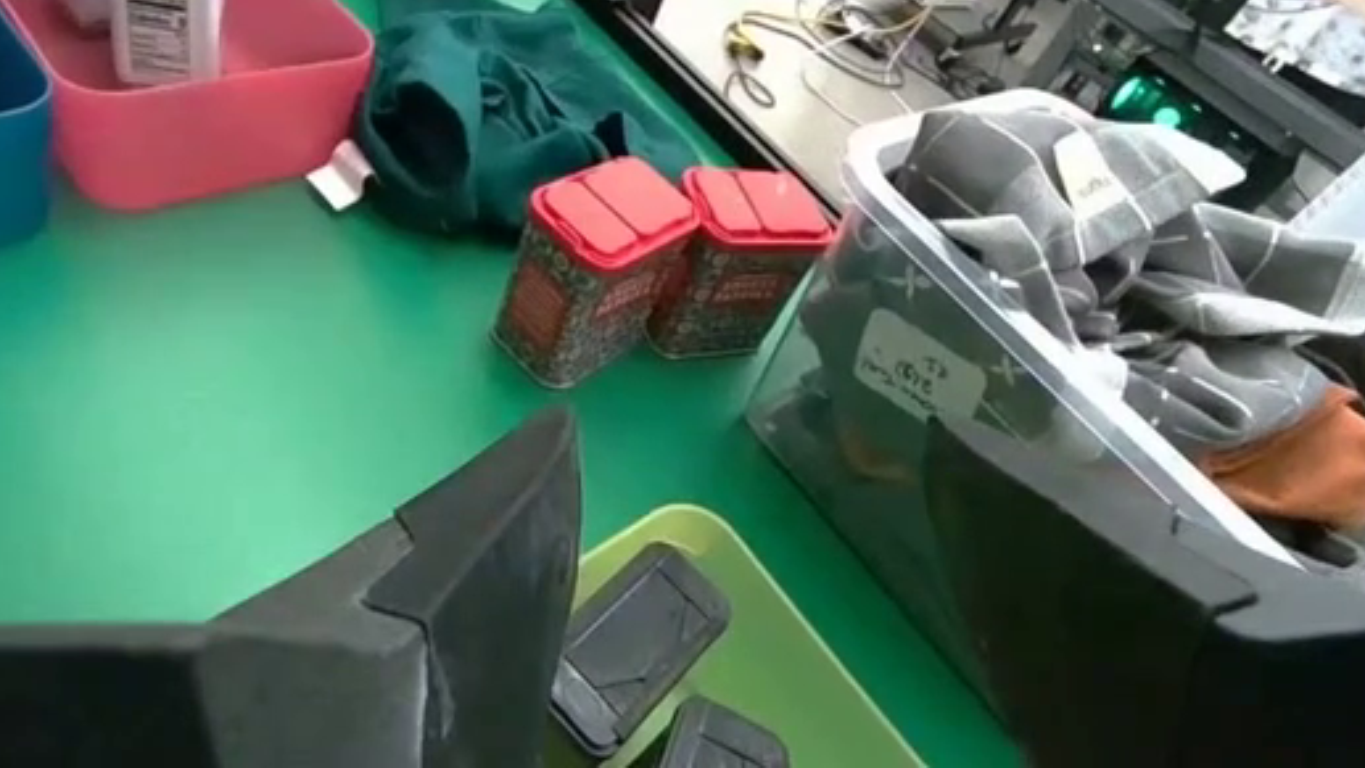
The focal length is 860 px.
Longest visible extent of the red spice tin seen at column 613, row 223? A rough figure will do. 102 millimeters
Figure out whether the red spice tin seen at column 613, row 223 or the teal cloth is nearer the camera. The red spice tin
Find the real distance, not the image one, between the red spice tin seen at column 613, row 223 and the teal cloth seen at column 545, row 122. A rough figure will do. 132 millimeters
